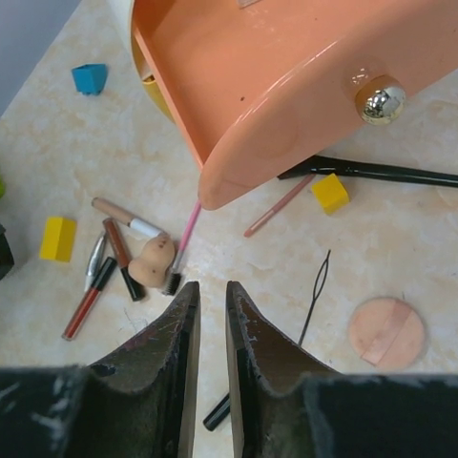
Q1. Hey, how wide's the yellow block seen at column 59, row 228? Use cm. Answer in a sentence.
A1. The real-world width of the yellow block seen at column 59, row 228 is close to 3.4 cm.

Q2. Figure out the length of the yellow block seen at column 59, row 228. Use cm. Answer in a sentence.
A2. Tip to tip, the yellow block seen at column 59, row 228 measures about 5.0 cm.

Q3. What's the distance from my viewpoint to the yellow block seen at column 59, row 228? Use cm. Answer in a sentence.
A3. The yellow block seen at column 59, row 228 sits 47.8 cm from the camera.

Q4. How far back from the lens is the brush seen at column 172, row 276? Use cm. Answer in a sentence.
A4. The camera's distance to the brush seen at column 172, row 276 comes out to 43.2 cm.

